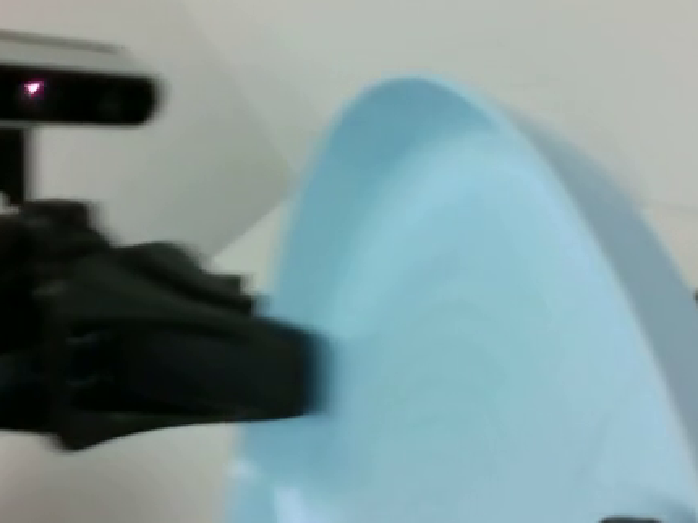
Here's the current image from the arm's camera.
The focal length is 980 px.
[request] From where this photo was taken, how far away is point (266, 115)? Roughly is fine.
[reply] 1200 millimeters
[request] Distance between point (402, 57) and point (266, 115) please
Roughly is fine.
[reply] 337 millimeters
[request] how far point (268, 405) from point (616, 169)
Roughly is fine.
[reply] 614 millimeters
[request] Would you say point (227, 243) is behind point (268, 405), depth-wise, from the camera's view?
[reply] yes
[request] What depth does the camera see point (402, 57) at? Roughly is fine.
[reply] 897 millimeters
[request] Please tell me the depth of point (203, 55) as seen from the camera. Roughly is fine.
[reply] 1147 millimeters
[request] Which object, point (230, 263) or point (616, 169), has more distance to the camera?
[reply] point (230, 263)
